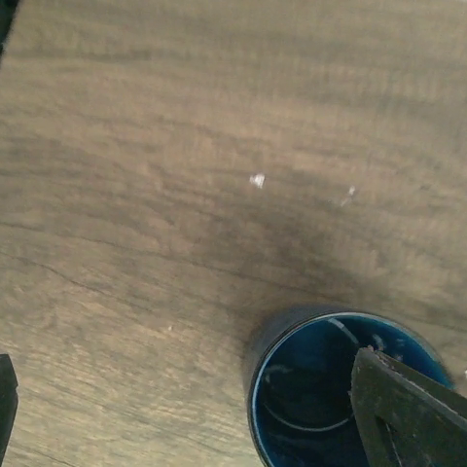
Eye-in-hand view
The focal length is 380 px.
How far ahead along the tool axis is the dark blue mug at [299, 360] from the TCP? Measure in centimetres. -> 11.8 centimetres
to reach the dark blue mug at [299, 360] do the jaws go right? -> yes
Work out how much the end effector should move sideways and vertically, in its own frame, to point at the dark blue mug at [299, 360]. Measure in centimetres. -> right: 7.6 centimetres, down: 10.4 centimetres
